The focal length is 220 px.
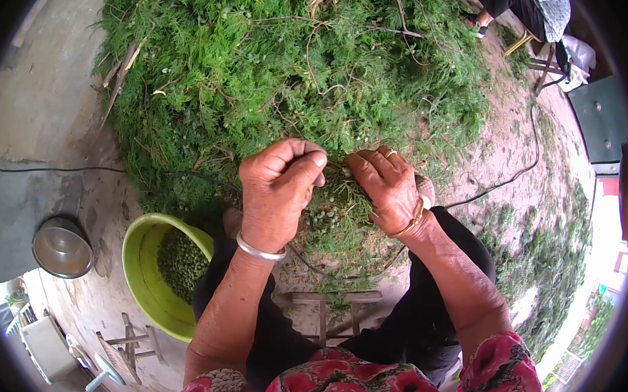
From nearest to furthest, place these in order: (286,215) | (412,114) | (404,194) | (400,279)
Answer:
(286,215)
(404,194)
(412,114)
(400,279)

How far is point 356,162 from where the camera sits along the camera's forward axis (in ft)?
0.778

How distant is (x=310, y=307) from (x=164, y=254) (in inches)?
23.77

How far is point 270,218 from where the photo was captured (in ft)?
0.611

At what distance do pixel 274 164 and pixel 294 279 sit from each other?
60.3cm

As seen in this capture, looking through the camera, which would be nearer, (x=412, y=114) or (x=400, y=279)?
(x=412, y=114)

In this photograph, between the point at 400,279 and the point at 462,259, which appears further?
the point at 400,279

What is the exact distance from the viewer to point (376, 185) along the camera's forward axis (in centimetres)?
22.0

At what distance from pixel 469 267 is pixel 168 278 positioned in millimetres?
953

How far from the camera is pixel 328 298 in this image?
680mm

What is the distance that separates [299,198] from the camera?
194 mm

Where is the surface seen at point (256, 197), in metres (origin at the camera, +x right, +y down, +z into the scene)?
(-0.050, 0.001, 0.186)

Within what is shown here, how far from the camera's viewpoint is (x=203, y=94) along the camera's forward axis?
0.411 meters

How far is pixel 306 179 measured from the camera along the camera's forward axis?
19.8cm

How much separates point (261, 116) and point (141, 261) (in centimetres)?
69.9

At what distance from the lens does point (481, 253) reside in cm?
25.7

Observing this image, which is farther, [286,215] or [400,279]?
[400,279]

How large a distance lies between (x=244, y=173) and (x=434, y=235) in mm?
231

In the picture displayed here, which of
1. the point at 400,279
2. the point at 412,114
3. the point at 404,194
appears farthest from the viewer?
the point at 400,279

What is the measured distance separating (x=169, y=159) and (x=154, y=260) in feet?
1.416

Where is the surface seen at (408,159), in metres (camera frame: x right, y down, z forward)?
(0.320, -0.123, 0.680)

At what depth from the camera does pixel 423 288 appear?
344 mm

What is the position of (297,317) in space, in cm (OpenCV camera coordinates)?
(-5.9, 45.0, 70.9)
